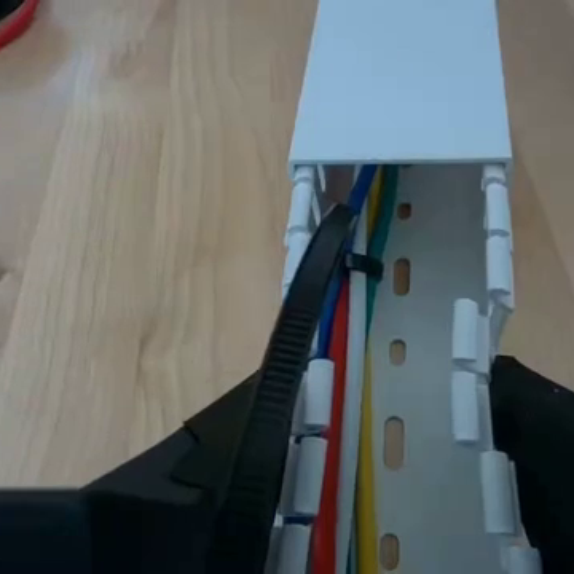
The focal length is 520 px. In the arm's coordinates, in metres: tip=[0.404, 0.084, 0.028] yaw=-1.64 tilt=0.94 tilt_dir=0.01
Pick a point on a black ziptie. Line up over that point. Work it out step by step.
Black ziptie: at (238, 550)
Going straight down, the gripper lands at: (401, 419)
Offset right in the picture ≈ -0.023 m
Offset up in the picture ≈ -0.036 m
Picture right, in the arm's axes = (cos(yaw), sin(yaw)) = (cos(-1.64), sin(-1.64)) = (-0.069, -0.998)
Picture up, in the arm's axes = (-sin(yaw), cos(yaw)) = (0.998, -0.069)
Move = offset right × picture right + offset up × picture up = -0.023 × (-0.069, -0.998) + (-0.036) × (0.998, -0.069) = (-0.034, 0.025) m
Target = tip + move = (0.404, 0.084) + (-0.034, 0.025) = (0.370, 0.109) m
Length of the move = √((-0.034)² + 0.025²) = 0.042 m
Lined up already (within 0.02 m)? 0.042 ≥ 0.02, so no
